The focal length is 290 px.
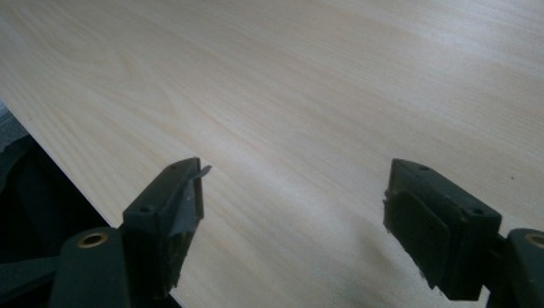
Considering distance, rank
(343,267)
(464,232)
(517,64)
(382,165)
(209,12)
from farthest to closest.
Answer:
1. (209,12)
2. (517,64)
3. (382,165)
4. (343,267)
5. (464,232)

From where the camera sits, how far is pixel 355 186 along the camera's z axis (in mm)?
137

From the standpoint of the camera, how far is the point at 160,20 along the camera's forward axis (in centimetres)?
21.6

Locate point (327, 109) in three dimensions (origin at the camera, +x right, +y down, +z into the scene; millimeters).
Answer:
(30, -25, 160)

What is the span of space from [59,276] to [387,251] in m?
0.113

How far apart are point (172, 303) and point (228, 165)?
6.6 centimetres

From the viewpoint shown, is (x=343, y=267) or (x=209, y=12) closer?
(x=343, y=267)

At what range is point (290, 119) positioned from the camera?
159 millimetres

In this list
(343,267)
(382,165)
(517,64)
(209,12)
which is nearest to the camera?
(343,267)

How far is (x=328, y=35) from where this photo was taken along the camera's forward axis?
0.190 meters

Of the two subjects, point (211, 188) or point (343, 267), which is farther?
point (211, 188)

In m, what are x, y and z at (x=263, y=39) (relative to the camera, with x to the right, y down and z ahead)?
(-0.006, -0.076, 0.193)

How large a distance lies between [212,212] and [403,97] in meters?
0.118

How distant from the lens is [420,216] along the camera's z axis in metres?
0.080

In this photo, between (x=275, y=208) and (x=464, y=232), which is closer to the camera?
(x=464, y=232)

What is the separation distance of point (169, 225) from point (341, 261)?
0.079 meters

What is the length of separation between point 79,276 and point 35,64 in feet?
0.727

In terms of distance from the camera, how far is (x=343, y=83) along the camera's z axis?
0.168 metres

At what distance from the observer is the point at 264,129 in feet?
0.517

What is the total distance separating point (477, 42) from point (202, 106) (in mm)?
167

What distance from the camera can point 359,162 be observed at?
143 mm

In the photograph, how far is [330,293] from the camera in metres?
0.116

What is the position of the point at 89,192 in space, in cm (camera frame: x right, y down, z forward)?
(-9.5, 2.0, 14.9)
